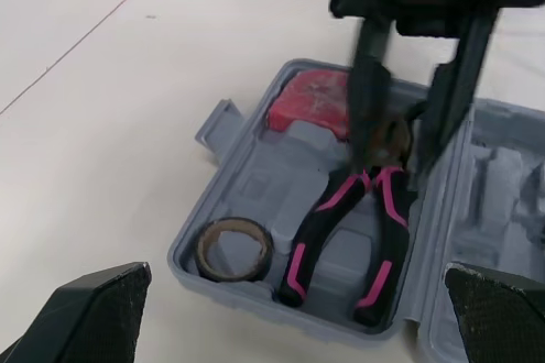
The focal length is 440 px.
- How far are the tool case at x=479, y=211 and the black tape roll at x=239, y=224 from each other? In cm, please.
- 13.7 cm
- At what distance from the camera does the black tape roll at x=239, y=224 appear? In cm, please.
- 24.1 cm
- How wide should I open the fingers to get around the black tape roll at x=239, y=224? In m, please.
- 0.042 m
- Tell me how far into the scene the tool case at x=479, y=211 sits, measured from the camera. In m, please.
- 0.247 m
